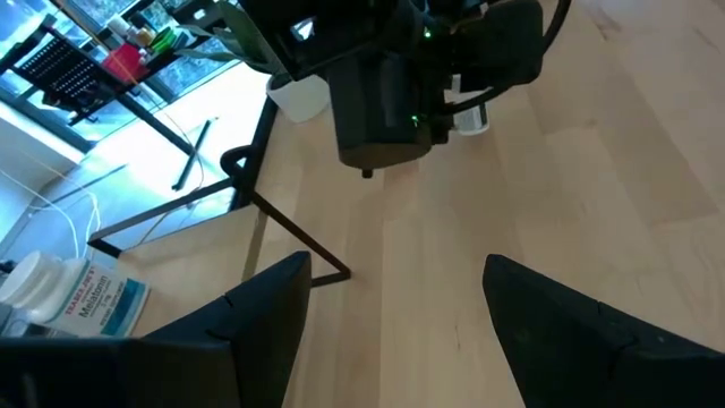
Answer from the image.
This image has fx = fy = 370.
Estimate the real-world distance between pixel (249, 291) and pixel (480, 257). Use a full sentence.
The estimated distance from pixel (480, 257) to pixel (249, 291) is 30.9 centimeters.

What depth does the camera see pixel (572, 266) at? Use a full sentence.
As far as I can tell, pixel (572, 266) is 30.6 centimeters from the camera.

I want to know how far pixel (99, 186) is from the camera. Use a full sentence.
The range from the camera to pixel (99, 186) is 301.6 centimeters.

Report the depth value at pixel (615, 58). Use a full sentence.
The distance between the camera and pixel (615, 58) comes out to 41.4 centimeters.

Ranking pixel (480, 257) and pixel (351, 278) by distance from the camera, which comes out farther? Use a full sentence.
Of pixel (480, 257) and pixel (351, 278), the more remote from the camera is pixel (351, 278).

What's the range from the camera to pixel (588, 144)? Use a full sentence.
Pixel (588, 144) has a depth from the camera of 36.8 centimeters.

